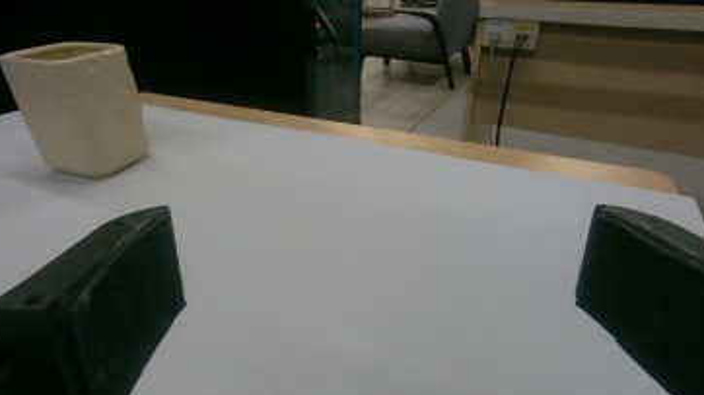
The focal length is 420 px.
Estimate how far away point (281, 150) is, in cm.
46.5
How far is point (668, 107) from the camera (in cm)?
131.2
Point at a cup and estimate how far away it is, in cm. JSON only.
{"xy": [70, 80], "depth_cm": 35.3}
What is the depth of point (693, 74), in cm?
124.5
